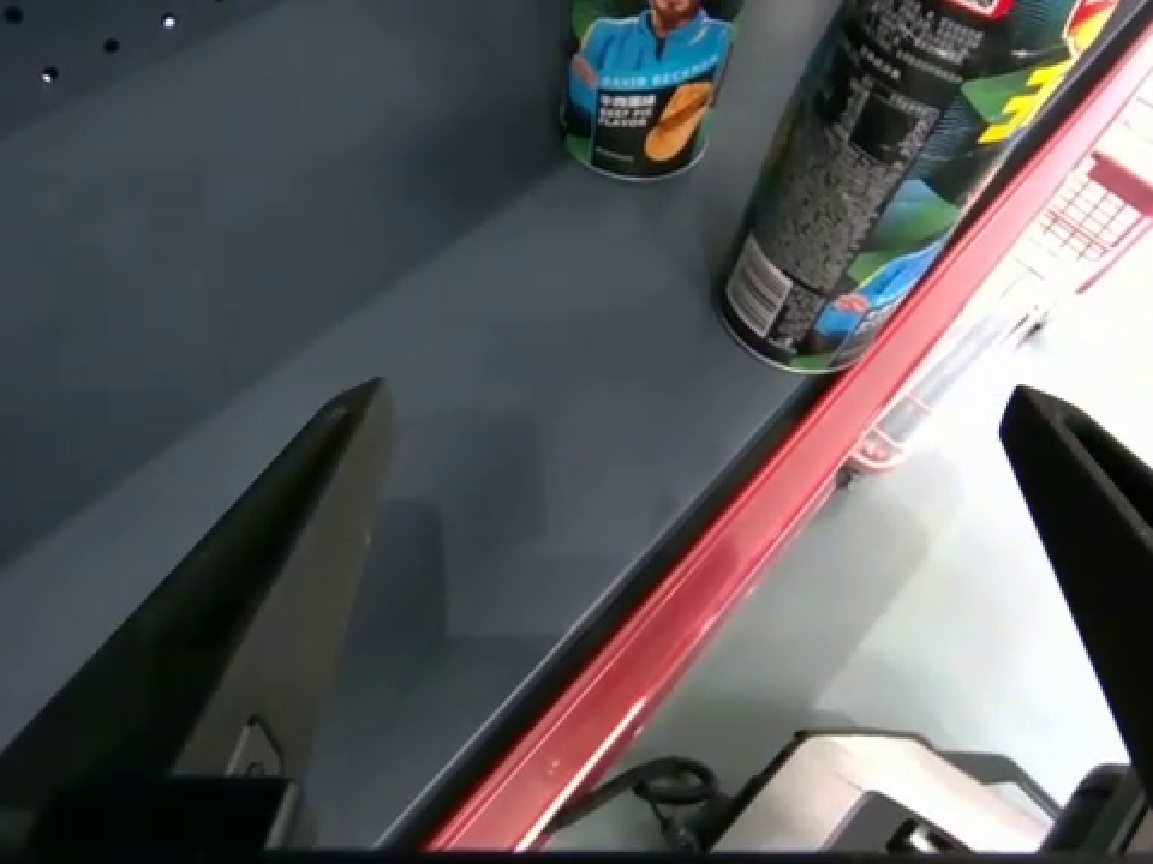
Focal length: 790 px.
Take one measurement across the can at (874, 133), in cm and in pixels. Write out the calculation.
Real size: about 5.9 cm
Edges: (802, 82), (970, 202)
Size in pixels = sqrt((970 - 802)^2 + (202 - 82)^2) = 206 px
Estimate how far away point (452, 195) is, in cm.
32.5
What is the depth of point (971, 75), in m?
0.19
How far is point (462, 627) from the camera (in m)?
0.24
